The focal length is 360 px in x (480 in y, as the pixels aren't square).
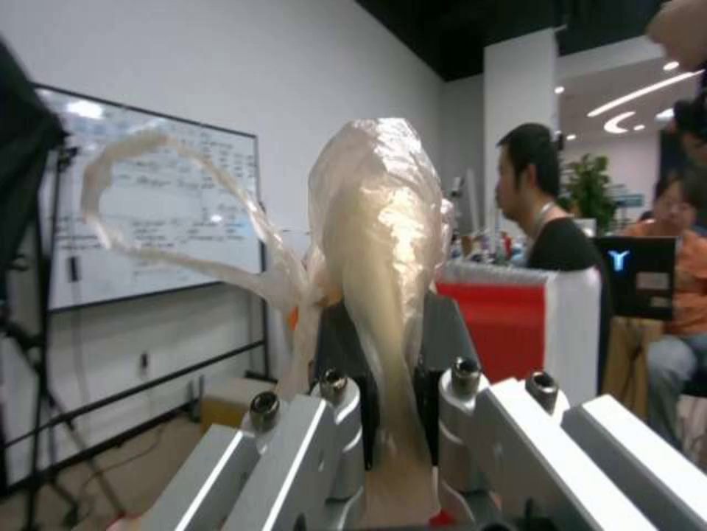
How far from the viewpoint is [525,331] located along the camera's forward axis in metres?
0.239

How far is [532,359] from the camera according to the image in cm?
23.9

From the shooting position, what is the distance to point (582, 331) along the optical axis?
0.353 m

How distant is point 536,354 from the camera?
0.237 meters
